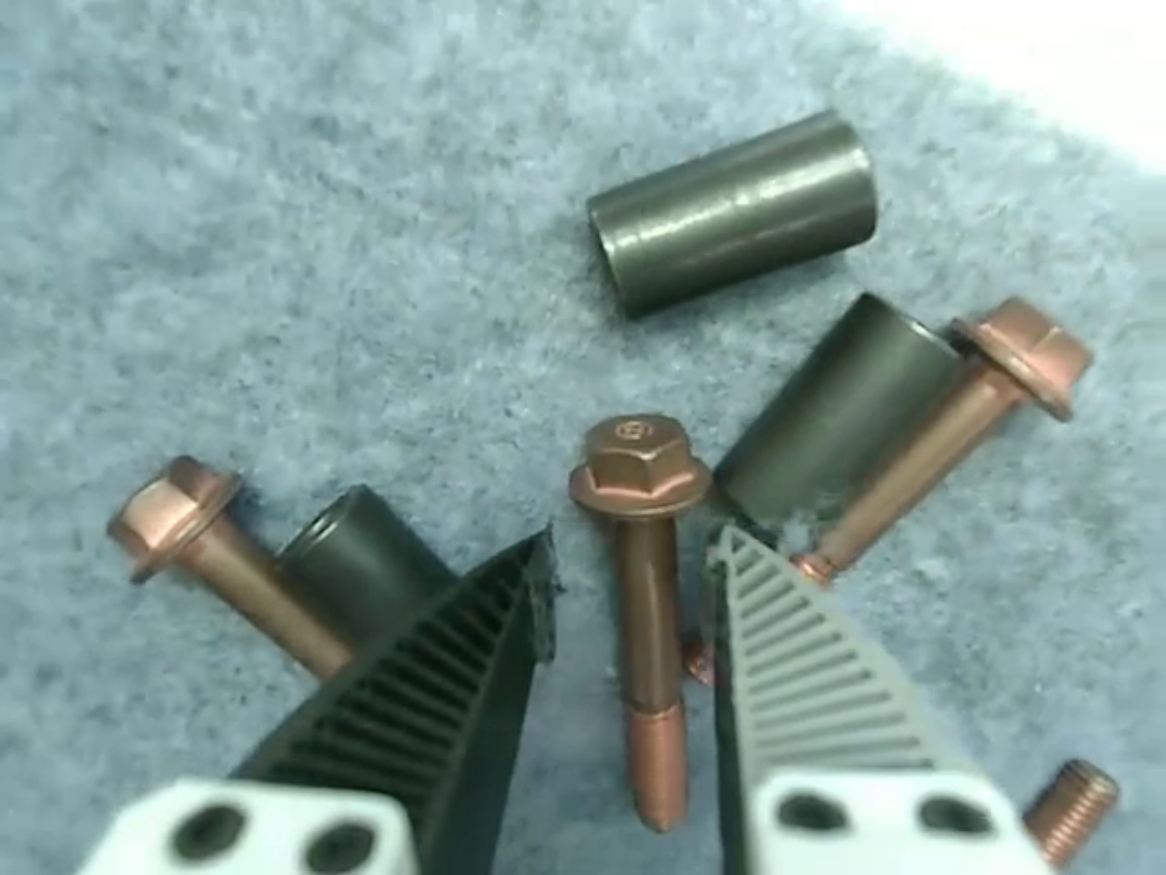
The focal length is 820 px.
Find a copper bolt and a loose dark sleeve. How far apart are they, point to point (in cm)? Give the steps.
Copper bolt: pixel (642, 549), depth ≈ 12.3 cm
Loose dark sleeve: pixel (733, 208), depth ≈ 10.6 cm
Difference in the image plane ≈ 4.8 cm
Depth difference = 12.3 − 10.6 = 1.7 cm
Straight-line distance = √(difference in the image plane² + depth difference²) = √(4.8² + 1.7²) = 5.1 cm
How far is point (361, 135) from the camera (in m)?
0.115
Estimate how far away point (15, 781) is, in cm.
13.8
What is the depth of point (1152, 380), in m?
0.132
